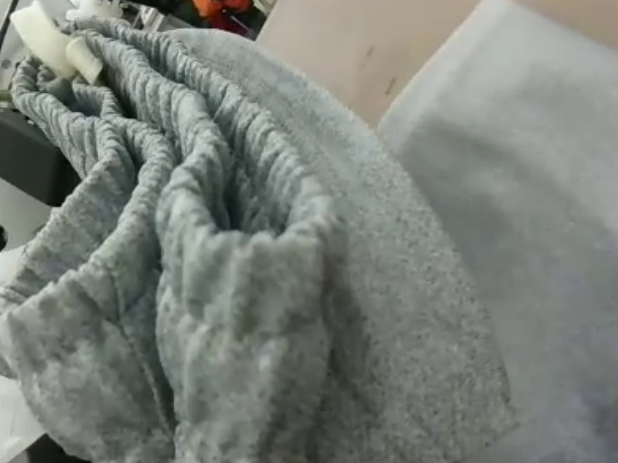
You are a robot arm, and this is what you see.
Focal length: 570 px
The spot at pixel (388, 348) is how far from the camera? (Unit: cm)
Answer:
Estimated at 9.0 cm.
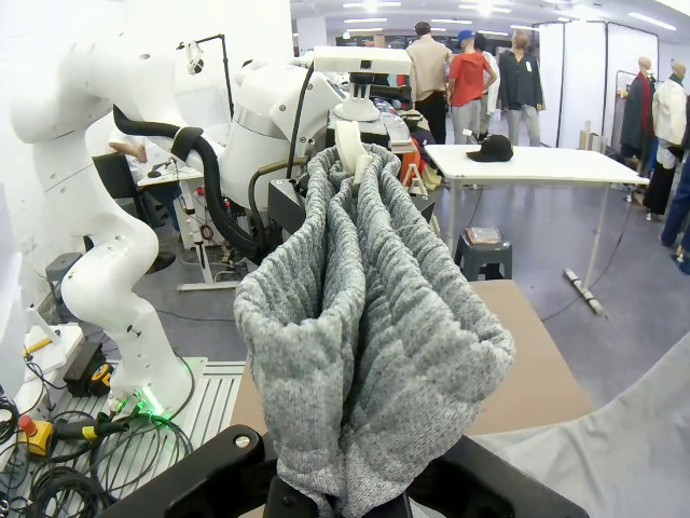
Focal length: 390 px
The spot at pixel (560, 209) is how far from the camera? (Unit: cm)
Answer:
Estimated at 329.9 cm.
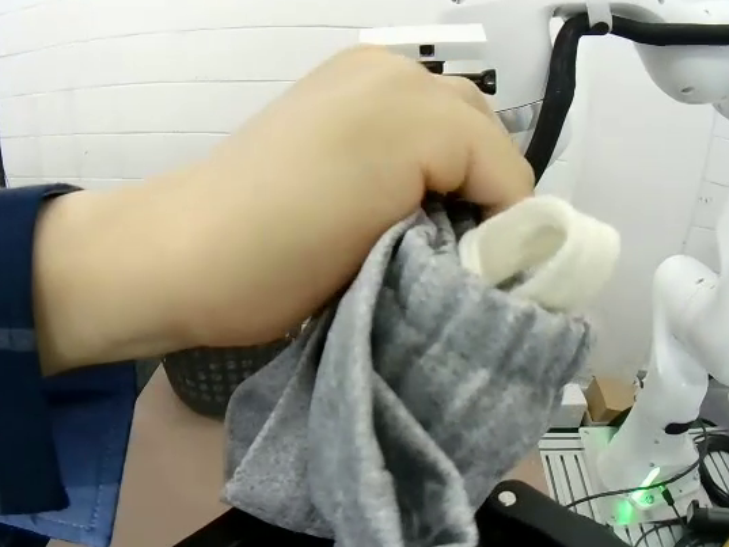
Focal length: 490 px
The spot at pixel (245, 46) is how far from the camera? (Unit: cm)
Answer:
Estimated at 150.6 cm.
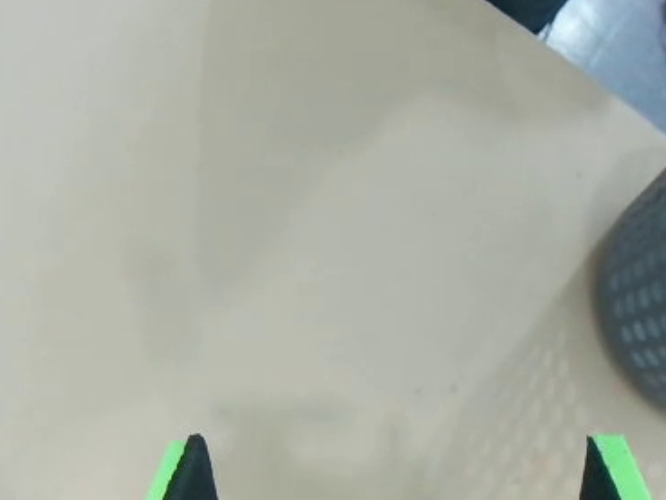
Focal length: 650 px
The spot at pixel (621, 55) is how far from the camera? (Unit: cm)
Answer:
Estimated at 162.1 cm.
